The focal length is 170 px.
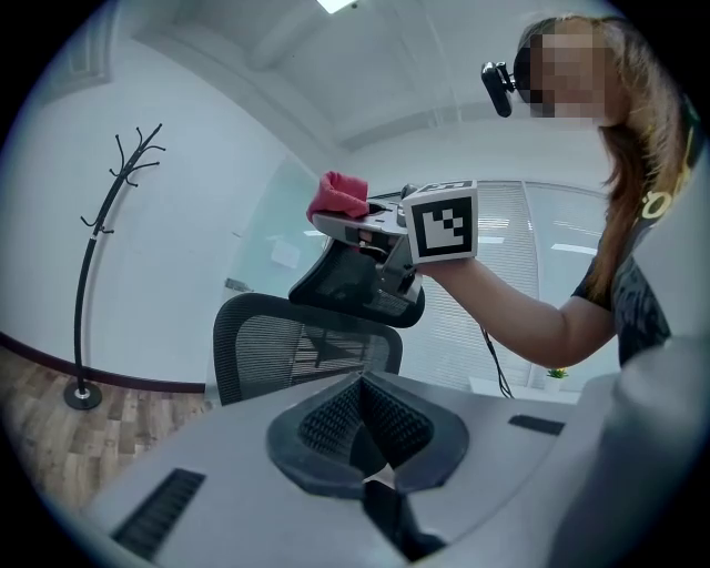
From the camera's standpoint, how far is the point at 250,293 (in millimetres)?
247

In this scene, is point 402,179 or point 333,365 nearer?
point 333,365

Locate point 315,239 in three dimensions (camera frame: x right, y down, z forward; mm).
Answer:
(-475, -523, 1828)

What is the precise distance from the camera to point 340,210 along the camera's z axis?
7.35 inches

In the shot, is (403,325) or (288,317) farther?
(403,325)

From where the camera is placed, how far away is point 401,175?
1.625 metres

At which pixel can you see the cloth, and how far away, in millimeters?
[340, 198], 176 millimeters

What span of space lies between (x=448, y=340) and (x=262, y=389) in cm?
114.1

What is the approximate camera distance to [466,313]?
1023mm

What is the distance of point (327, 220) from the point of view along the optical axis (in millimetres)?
195

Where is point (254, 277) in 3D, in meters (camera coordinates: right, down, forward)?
(-0.903, -0.064, 1.334)

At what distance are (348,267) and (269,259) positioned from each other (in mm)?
1403

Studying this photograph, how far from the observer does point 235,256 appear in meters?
1.191

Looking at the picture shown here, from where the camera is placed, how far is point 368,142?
2.079 meters

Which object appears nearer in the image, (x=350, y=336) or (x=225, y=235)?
(x=350, y=336)

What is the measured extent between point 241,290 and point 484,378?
192.0cm

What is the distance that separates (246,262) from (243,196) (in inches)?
22.38

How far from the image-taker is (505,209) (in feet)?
3.327

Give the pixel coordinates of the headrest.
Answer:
(356,287)
